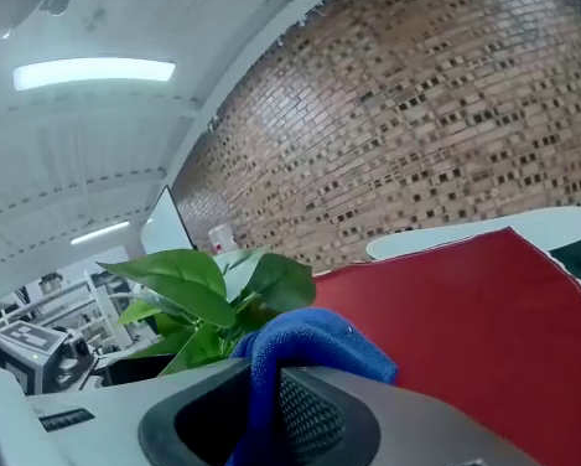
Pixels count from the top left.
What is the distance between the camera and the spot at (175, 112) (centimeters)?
Somewhere near 257.0 cm.
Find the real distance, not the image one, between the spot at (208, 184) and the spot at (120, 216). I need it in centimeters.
It comes to 423.8 cm.
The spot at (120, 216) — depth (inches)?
Looks like 183.6 in.
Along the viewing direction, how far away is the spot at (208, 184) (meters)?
3.153 m.
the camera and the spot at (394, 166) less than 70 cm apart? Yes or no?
No
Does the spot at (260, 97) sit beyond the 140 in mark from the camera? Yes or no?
No
